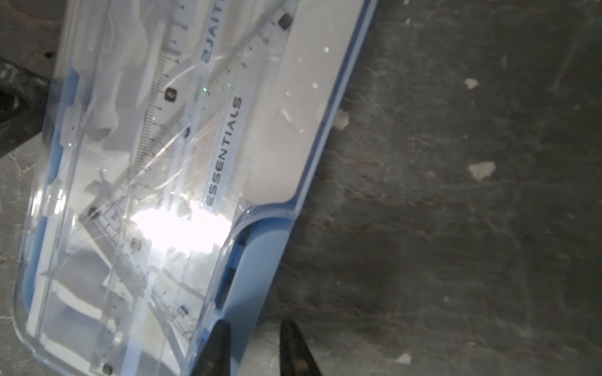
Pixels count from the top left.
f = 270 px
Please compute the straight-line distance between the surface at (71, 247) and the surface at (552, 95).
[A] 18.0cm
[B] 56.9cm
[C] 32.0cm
[A]
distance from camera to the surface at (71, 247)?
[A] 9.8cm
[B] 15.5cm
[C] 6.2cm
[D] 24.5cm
[A]
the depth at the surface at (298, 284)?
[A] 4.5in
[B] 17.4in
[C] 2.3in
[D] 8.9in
[A]
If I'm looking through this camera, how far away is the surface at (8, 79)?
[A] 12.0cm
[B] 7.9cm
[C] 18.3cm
[B]
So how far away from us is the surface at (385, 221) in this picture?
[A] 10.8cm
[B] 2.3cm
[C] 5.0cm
[A]
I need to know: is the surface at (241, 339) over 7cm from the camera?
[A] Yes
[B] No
[A]
